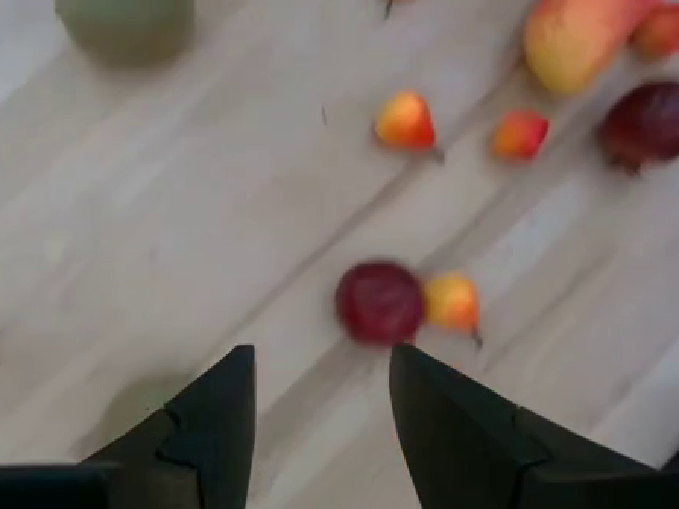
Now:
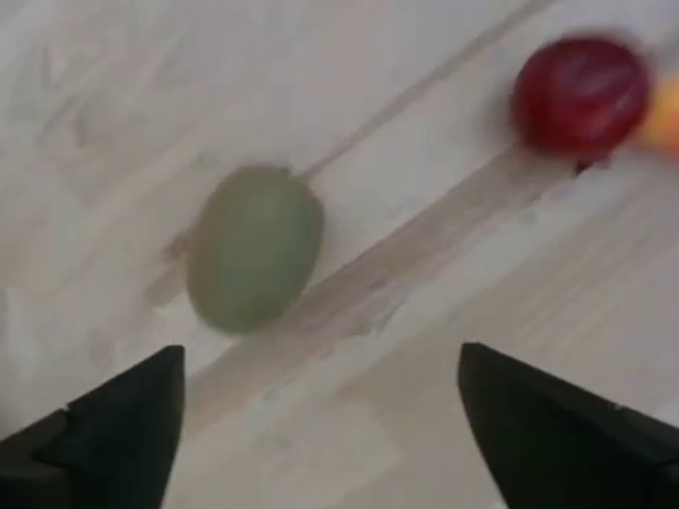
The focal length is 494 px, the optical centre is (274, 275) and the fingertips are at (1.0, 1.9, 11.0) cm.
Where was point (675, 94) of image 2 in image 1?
[445, 293]
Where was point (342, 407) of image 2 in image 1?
out of view
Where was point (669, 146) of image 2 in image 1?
[453, 325]
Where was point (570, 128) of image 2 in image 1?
[376, 325]
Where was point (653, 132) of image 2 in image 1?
[439, 317]
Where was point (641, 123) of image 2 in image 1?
[427, 314]
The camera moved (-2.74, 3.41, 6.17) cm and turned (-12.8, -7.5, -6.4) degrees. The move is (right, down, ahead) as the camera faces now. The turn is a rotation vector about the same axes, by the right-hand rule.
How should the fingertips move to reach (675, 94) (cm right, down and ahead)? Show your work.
In image 1: (445, 293)
Lens distortion: small
With the camera's turn undone = (445, 293) rotated by (12.8, 7.5, 6.4) degrees = (527, 204)
Parallax in x = 527 - 675 = -148 px
Pixels from centre = 527 - 274 = 253 px
Depth = (focal length * move right - pixels from centre * move ahead) / parallax = (494 * (-2.74) - 253 * 6.17) / (-148) = (-1353.56 - 1561.01) / (-148) = -2914.57 / (-148) = 19.7 cm
Right of the camera ~ 16.2 cm
Down from the camera ~ -7.3 cm
Offset = (right, down, depth) - fingertips = (16.2, -7.3, 19.7) - (1.0, 1.9, 11.0) = (15.2, -9.2, 8.7) cm
If I closed now, would that point be between the fingertips? no
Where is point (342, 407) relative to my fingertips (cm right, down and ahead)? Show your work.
In image 1: out of view, so can't triangulate
Estimated depth ~ 25.0 cm
Right of the camera = (x - centre x) * depth / focal length = (342 - 274) * 25.0 / 494 = 3.4 cm
Down from the camera = (y - centre y) * depth / focal length = (407 - 275) * 25.0 / 494 = 6.7 cm
Offset = (right, down, depth) - fingertips = (3.4, 6.7, 25.0) - (1.0, 1.9, 11.0) = (2.4, 4.8, 14.0) cm
If I closed now, would that point be between the fingertips? no
